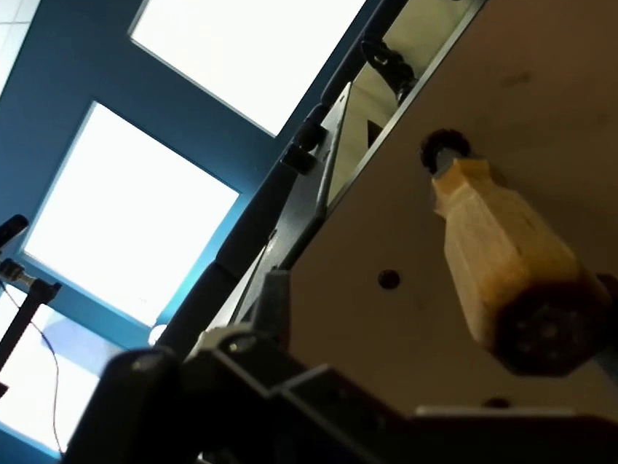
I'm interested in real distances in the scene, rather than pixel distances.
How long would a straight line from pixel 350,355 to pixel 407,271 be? 2.9 inches
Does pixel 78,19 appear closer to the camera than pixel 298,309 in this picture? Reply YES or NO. NO
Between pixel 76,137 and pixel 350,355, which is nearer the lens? pixel 350,355
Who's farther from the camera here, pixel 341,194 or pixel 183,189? pixel 183,189
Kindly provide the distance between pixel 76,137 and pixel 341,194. 149.1 inches
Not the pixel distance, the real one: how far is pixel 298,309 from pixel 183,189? 143.2 inches
